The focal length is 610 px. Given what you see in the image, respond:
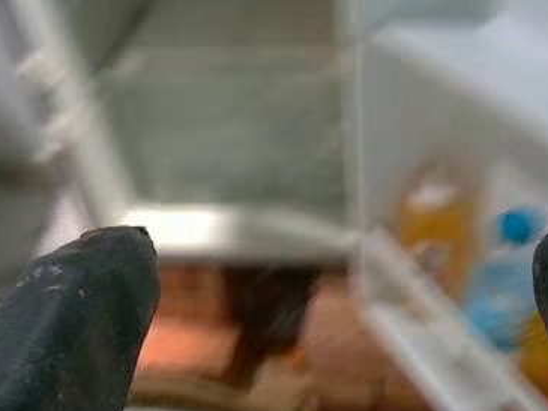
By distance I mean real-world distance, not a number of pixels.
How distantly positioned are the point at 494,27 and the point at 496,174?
0.142m

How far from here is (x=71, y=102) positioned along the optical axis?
777 mm

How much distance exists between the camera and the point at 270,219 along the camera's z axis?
0.897 meters

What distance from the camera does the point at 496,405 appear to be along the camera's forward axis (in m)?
0.517

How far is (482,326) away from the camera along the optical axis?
0.494 meters

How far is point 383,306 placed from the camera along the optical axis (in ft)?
2.173

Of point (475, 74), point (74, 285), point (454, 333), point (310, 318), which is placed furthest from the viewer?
point (310, 318)

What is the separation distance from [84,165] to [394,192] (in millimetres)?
436

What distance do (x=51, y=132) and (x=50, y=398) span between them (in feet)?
2.466

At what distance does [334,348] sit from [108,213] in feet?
1.201

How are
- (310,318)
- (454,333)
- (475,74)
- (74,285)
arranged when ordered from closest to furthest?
(74,285) → (475,74) → (454,333) → (310,318)

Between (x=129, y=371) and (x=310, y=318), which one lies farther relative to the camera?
(x=310, y=318)

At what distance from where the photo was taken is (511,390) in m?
0.466

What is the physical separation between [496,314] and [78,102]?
22.39 inches

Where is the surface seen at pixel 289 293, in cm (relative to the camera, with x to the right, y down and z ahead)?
(2.5, 14.8, 103.0)

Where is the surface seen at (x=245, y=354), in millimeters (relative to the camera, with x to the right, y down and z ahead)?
(-45, 237, 971)

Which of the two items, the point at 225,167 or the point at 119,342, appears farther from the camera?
the point at 225,167

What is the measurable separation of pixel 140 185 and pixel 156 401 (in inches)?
12.98

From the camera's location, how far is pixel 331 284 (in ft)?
2.845

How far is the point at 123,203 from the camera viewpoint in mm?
914

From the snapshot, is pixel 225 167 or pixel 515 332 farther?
pixel 225 167

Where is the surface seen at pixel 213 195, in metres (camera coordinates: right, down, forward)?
(-0.088, -0.014, 0.917)

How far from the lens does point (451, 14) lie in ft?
1.520
